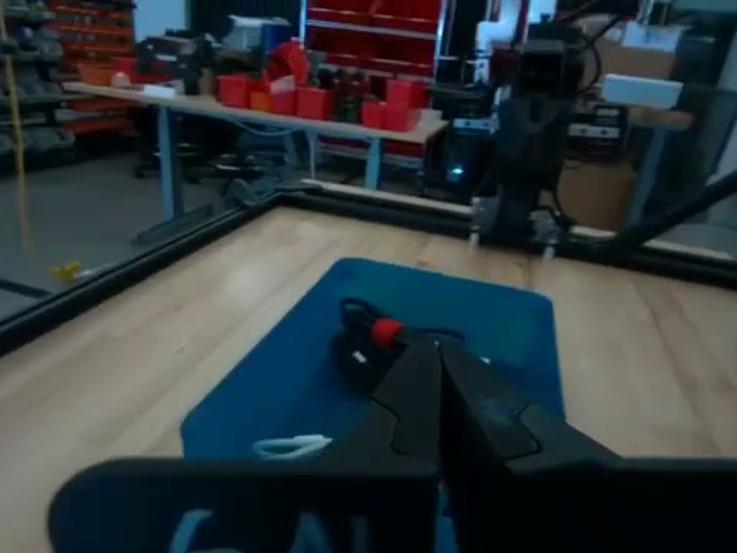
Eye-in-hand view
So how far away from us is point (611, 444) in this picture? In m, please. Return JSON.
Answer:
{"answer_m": 0.35}
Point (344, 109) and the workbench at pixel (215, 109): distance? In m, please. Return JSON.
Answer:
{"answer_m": 0.62}
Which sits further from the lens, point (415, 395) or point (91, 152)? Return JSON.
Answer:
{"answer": "point (91, 152)"}
